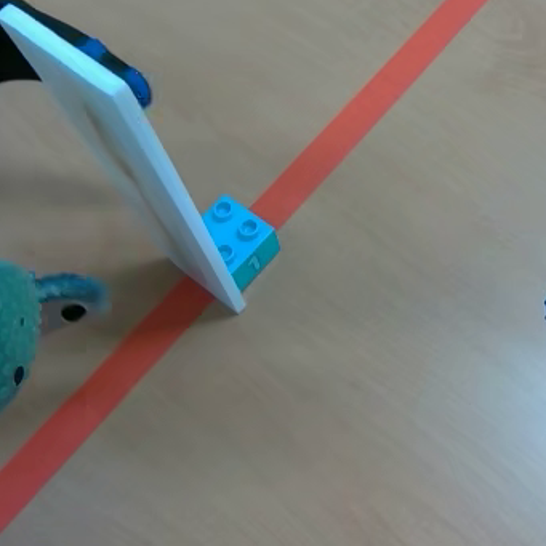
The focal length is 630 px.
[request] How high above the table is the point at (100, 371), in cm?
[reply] Its height is 0.0 cm.
